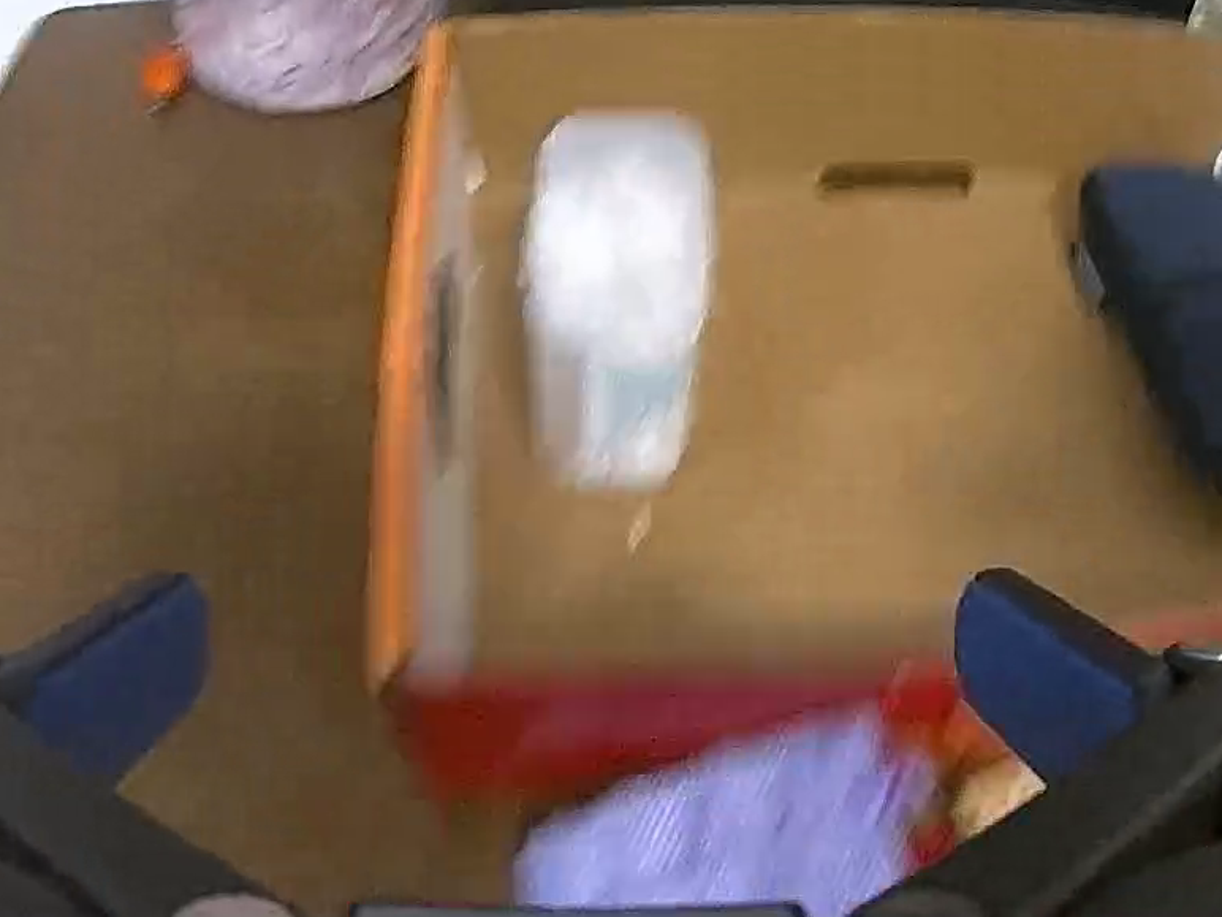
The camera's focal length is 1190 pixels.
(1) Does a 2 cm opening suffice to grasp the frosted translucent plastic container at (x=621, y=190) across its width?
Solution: No
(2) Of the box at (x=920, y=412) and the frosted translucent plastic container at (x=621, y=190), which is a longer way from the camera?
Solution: box
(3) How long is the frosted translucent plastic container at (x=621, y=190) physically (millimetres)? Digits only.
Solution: 103
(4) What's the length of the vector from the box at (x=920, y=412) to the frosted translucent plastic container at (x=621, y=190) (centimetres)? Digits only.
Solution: 12.4
